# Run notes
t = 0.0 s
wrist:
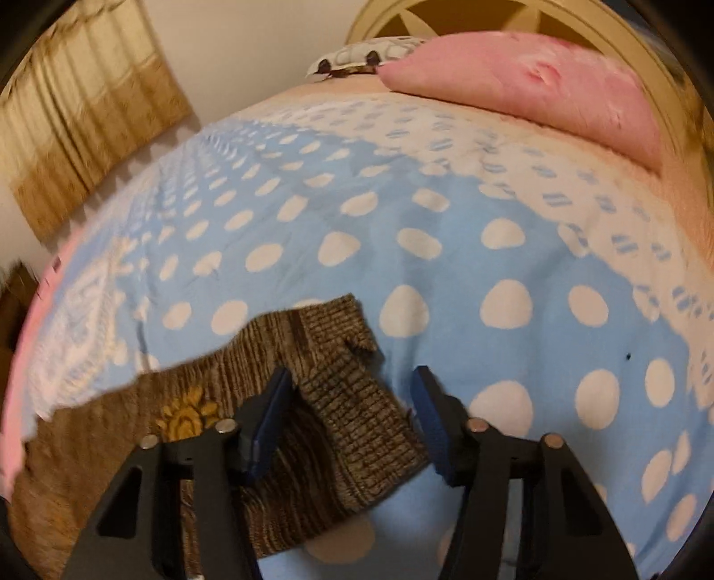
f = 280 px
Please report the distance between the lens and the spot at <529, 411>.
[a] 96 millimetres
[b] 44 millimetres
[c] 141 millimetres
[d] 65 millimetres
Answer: a
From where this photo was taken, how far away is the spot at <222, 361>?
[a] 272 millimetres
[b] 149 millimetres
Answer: b
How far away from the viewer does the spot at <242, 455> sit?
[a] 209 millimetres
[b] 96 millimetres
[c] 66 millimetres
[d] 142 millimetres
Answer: c
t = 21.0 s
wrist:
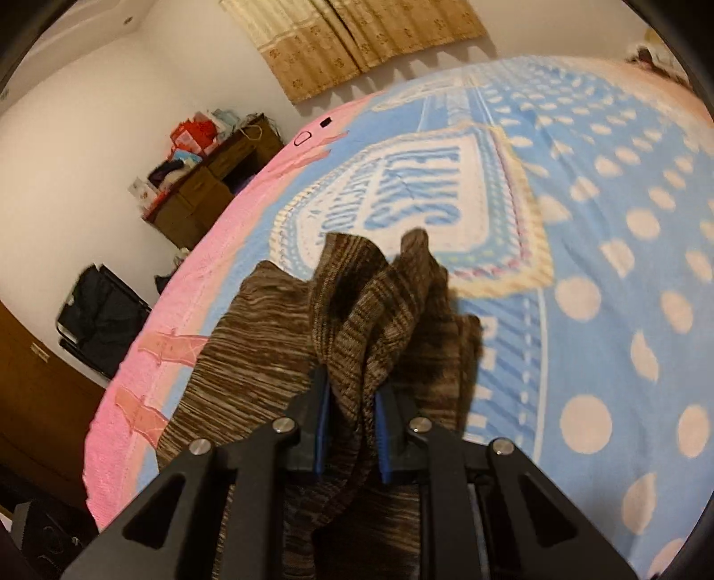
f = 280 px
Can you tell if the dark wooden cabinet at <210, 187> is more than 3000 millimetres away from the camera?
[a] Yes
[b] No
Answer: b
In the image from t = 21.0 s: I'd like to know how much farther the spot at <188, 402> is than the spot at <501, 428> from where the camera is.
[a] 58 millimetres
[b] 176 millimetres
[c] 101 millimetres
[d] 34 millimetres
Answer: a
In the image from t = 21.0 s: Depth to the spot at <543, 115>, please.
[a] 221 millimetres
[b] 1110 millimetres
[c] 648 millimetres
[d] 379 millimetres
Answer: a
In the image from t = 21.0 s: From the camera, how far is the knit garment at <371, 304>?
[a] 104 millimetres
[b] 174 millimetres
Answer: a
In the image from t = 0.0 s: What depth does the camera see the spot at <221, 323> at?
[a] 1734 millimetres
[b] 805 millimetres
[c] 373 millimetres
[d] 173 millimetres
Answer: d
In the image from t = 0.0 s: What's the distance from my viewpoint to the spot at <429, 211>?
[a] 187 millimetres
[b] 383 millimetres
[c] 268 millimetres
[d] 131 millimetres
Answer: a
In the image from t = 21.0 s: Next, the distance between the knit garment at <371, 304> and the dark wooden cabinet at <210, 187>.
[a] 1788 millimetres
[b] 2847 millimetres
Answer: a
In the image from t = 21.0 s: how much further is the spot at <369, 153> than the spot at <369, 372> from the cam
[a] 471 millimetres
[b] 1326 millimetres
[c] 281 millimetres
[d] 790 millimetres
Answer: c
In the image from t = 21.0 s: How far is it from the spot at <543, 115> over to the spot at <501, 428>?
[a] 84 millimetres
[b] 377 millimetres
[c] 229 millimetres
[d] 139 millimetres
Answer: b
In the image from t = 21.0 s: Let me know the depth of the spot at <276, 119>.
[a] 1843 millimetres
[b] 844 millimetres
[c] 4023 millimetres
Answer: a
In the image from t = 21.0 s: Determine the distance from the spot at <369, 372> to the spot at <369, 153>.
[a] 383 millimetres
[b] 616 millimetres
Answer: a
